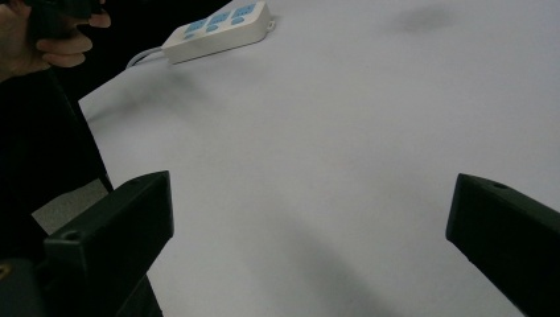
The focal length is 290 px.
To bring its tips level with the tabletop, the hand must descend 73 mm.
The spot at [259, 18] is 24 mm above the tabletop.
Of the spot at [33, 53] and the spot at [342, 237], the spot at [33, 53] is higher.
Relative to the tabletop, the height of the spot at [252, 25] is 23 mm.
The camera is 159 mm above the tabletop.
